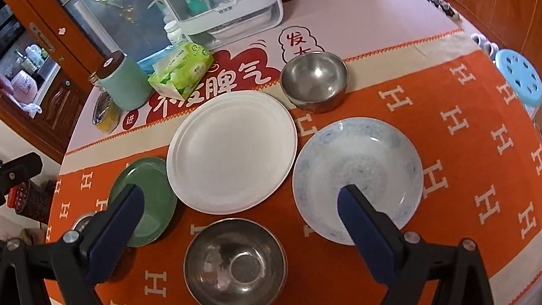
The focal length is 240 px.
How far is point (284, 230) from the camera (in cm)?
29.2
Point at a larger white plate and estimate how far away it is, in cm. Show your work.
Position in the image: (232, 152)
Edge pixels: (183, 201), (281, 104)
Apparent span = √((281 − 183)² + (201 − 104)²) = 138 px
Physical span ≈ 22.6 cm
Depth = focal length × physical span / apparent span = 240 × 22.6 / 138 = 39.3 cm
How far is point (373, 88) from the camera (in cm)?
36.5
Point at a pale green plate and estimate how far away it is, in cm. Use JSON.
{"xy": [147, 173], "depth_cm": 42.3}
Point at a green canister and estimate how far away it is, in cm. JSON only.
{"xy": [122, 78], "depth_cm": 51.2}
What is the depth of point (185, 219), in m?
0.352
